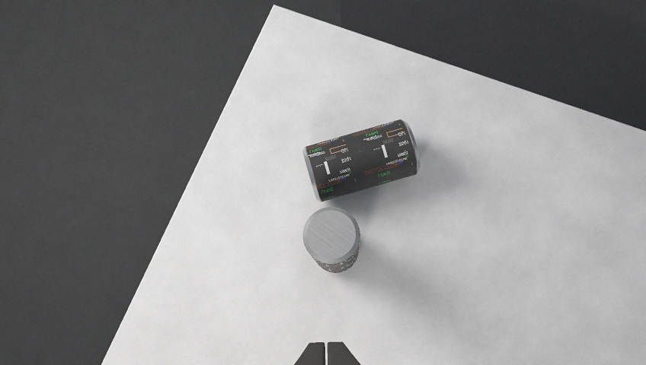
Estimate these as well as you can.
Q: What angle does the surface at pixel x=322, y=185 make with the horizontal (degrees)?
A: 43
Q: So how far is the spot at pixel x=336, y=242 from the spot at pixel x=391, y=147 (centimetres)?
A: 14.3
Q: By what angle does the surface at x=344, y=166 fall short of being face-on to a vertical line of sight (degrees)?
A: 18
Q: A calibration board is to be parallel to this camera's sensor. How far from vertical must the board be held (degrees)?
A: 76
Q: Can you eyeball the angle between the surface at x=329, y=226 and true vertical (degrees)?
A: 90
